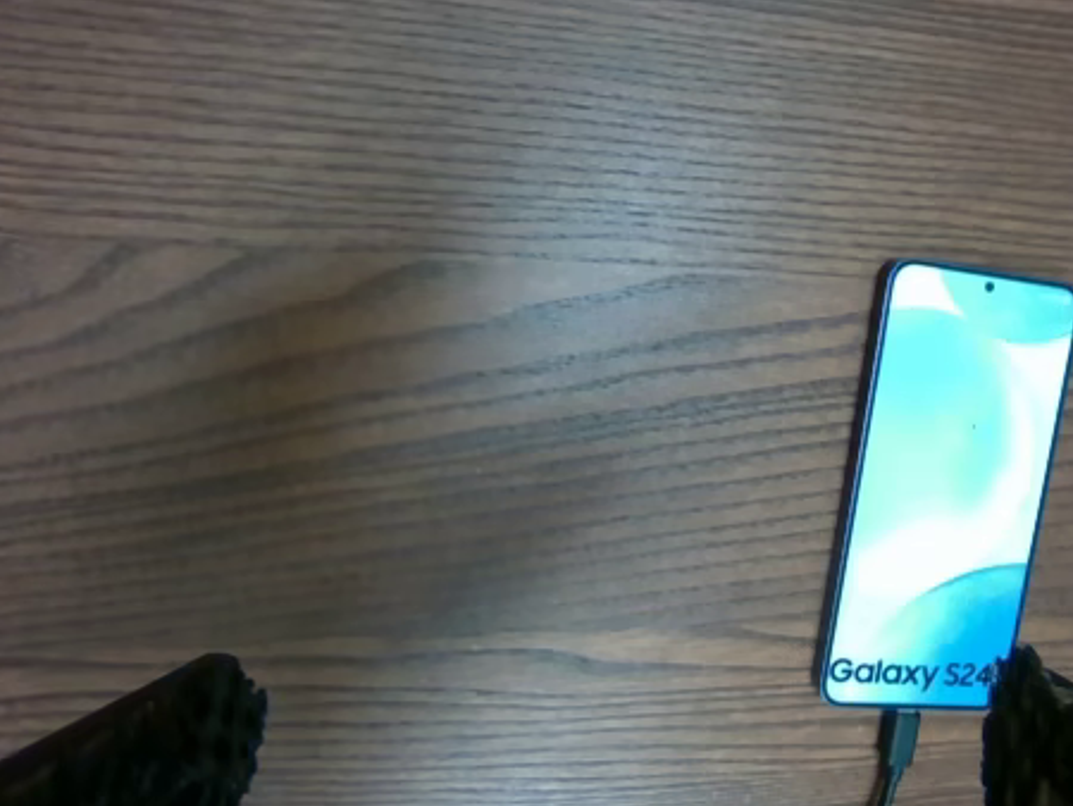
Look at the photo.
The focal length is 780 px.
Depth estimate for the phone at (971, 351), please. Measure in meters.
about 0.265 meters

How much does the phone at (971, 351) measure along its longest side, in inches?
about 6.2 inches

